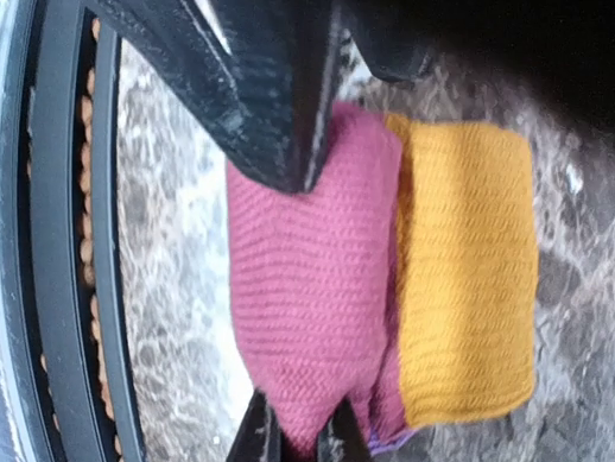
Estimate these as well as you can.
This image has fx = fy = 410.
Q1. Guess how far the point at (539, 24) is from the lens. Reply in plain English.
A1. Roughly 88 mm.

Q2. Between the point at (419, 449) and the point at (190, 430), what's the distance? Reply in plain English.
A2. About 72 mm apart.

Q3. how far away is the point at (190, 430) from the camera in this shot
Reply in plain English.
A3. It's 117 mm away.

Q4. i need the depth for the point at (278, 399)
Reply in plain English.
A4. The camera is 67 mm from the point at (278, 399).

